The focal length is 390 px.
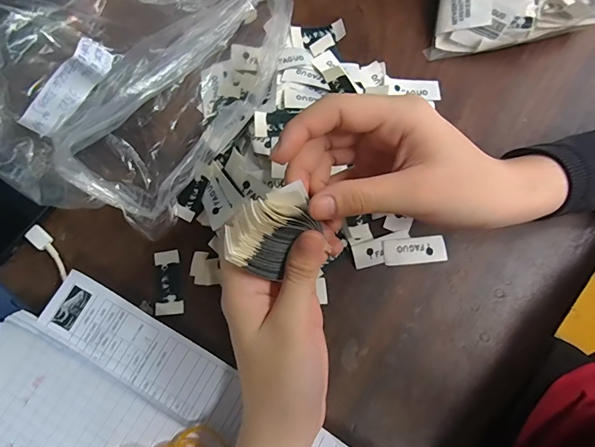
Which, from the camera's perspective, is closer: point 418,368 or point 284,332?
point 284,332

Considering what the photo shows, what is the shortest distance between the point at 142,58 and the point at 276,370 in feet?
0.748

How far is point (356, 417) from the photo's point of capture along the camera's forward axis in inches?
10.84

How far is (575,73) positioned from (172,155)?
33.5 cm

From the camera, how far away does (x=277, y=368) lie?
0.199m

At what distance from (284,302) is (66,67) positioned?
0.727ft

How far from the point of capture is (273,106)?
29.5 centimetres

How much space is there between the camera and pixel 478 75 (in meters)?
0.328

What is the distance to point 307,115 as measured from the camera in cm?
19.4

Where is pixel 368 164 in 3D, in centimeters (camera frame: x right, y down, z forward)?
(4.2, -3.5, 23.4)

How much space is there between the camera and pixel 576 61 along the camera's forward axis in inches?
13.14

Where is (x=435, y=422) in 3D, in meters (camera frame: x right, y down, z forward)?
(0.096, 0.138, 0.278)

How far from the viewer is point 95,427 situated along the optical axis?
0.794ft

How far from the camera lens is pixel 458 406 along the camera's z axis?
0.282 metres

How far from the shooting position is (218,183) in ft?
0.968

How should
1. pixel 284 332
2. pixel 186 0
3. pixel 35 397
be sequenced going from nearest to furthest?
pixel 284 332, pixel 35 397, pixel 186 0

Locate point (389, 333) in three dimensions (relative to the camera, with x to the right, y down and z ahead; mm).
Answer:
(67, 80, 290)

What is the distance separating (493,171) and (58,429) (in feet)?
0.978

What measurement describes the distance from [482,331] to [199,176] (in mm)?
240

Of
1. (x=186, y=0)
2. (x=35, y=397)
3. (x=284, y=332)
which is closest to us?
(x=284, y=332)

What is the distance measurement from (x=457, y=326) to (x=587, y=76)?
0.233 meters

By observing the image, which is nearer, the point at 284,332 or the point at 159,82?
the point at 284,332

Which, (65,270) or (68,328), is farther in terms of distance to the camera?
(65,270)
